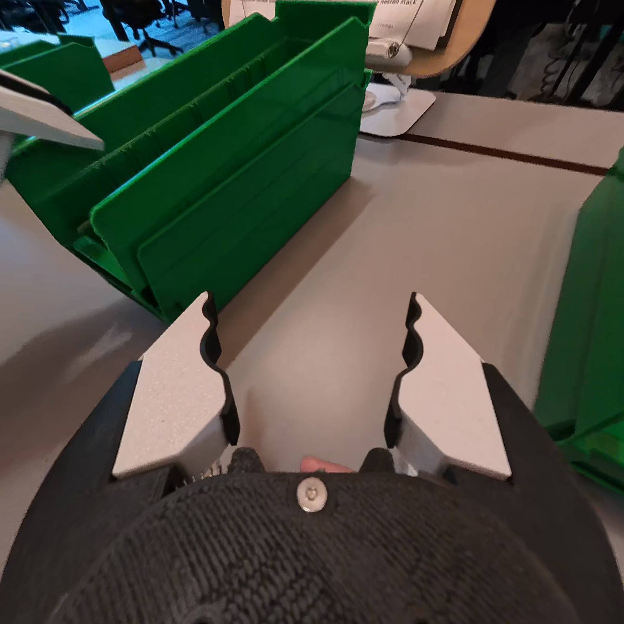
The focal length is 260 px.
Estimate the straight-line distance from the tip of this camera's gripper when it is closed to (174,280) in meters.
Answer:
0.093

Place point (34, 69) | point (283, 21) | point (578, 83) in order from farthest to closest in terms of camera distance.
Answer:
point (578, 83) > point (34, 69) > point (283, 21)

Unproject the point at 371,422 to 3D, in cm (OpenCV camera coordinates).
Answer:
(4.1, 7.6, 18.1)

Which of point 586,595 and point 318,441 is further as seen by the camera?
point 318,441

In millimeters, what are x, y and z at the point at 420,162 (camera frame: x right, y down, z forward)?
(143, -197, 346)

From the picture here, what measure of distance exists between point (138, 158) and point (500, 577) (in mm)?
281

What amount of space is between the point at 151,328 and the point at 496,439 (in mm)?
256

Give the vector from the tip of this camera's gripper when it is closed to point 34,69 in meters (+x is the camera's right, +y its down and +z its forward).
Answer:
(-0.407, -0.341, 0.231)

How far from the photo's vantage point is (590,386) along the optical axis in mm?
128

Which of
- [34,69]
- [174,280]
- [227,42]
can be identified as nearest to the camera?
[174,280]

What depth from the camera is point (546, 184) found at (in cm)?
30.2

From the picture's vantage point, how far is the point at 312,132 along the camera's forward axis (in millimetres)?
224

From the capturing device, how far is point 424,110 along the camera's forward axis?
16.30 inches

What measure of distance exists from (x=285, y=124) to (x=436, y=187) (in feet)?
0.680

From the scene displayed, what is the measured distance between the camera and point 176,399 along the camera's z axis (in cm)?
7.2

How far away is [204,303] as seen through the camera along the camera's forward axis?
114 millimetres

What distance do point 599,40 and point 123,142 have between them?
135.30 inches

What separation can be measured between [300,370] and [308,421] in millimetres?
38

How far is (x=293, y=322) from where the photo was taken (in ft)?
0.750

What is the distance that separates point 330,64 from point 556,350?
270 mm

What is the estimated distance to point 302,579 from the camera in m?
0.040

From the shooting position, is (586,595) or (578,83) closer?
(586,595)

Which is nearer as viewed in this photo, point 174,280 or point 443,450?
point 443,450

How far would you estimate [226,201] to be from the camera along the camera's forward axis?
0.178 metres

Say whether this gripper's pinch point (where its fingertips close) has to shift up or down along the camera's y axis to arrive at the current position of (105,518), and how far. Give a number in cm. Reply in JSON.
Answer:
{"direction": "down", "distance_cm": 5.4}

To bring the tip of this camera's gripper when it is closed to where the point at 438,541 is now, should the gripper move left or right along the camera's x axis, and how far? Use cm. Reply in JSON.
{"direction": "right", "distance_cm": 2.1}

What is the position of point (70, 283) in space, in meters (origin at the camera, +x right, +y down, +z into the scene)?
(-0.252, -0.030, 0.272)
